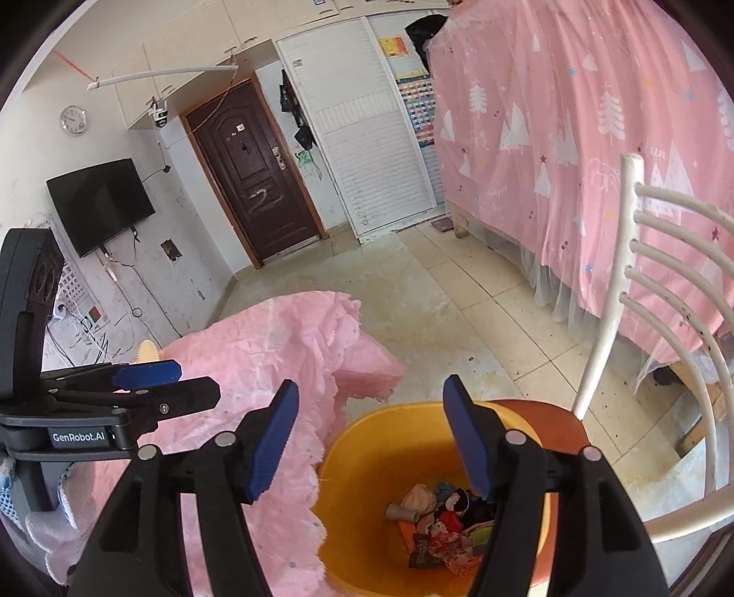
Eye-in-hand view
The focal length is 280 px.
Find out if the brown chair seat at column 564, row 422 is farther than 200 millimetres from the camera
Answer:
Yes
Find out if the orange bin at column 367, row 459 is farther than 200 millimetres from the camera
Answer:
Yes
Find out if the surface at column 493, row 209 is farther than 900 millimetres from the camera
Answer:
Yes
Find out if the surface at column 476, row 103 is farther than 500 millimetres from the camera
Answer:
Yes
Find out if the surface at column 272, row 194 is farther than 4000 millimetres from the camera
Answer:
No
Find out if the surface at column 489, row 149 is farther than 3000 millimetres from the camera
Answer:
No
